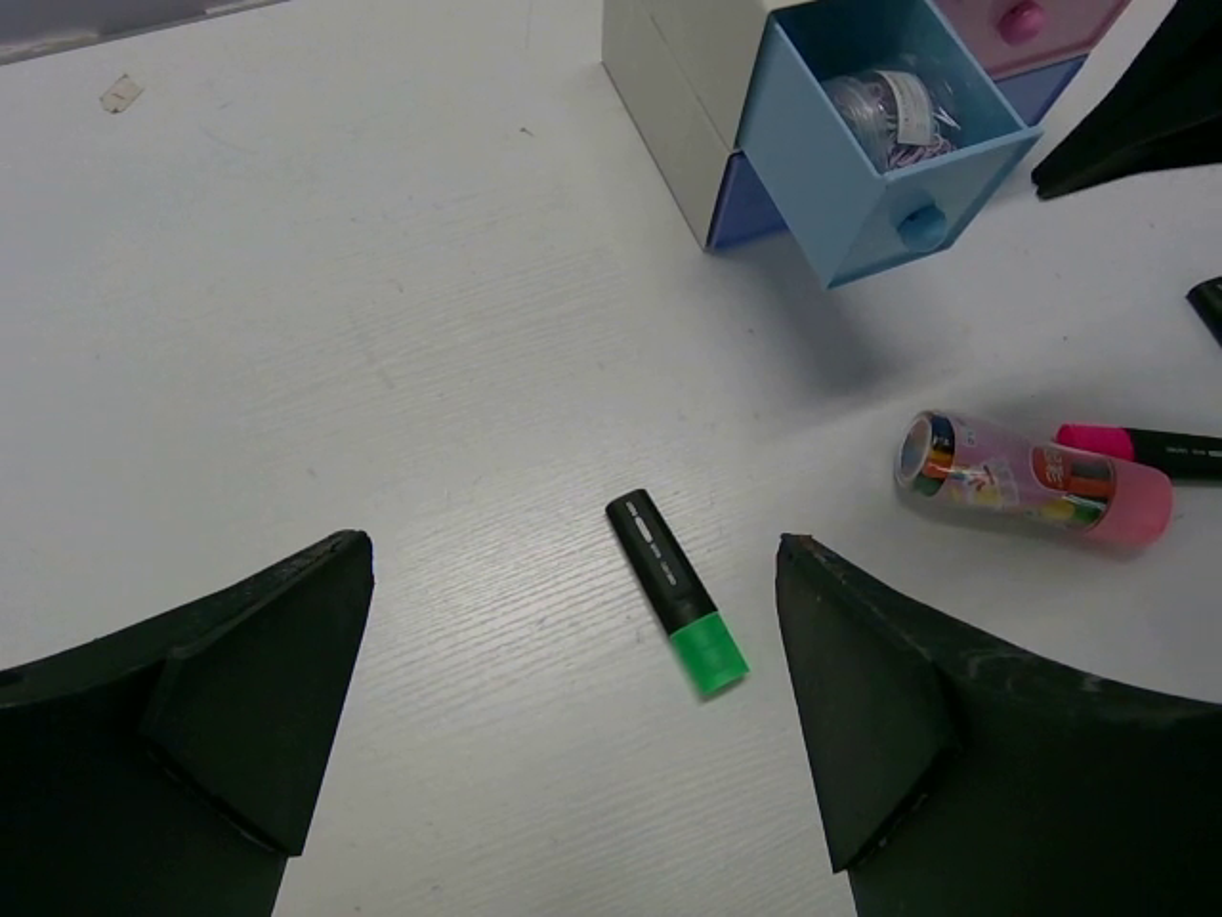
Can u tell how long the green-capped marker located at (701, 640) is
Use a full sentence. Answer: At its longest, the green-capped marker located at (701, 640) measures roughly 10.4 cm.
Jaw opening for the green-capped marker located at (701, 640)? Use a full sentence. Answer: For the green-capped marker located at (701, 640), the width is 2.6 cm.
Please identify which of the pink drawer located at (1016, 37) and the light blue drawer located at (863, 220) is nearest the camera. Use a full sentence. Answer: Comparing the pink drawer located at (1016, 37) and the light blue drawer located at (863, 220), the smaller distance from the camera belongs to the light blue drawer.
